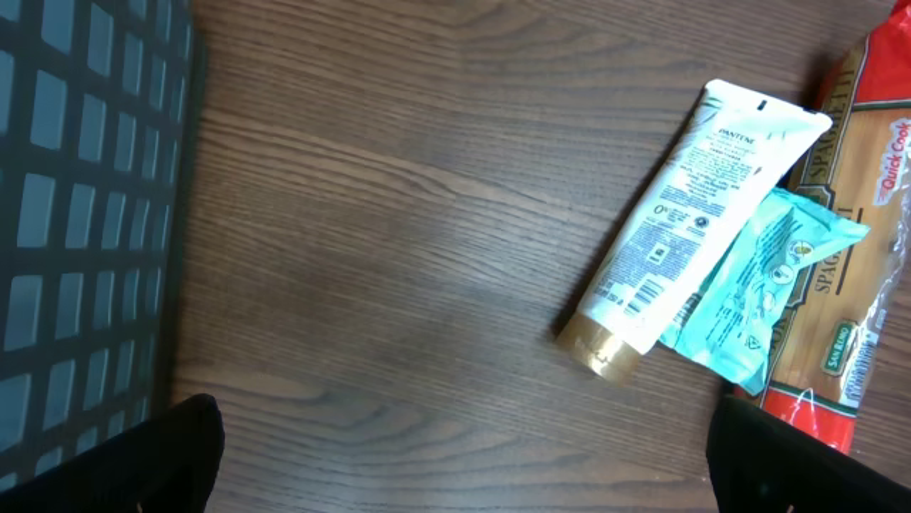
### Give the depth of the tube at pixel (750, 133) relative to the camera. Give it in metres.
0.288 metres.

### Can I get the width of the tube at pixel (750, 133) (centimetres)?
6.0 centimetres.

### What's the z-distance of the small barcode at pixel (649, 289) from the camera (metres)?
0.272 metres.

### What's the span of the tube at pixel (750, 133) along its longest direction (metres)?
0.208 metres.

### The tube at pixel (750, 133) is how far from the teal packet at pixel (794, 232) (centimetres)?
6.7 centimetres.

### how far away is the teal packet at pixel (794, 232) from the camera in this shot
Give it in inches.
10.9 inches.

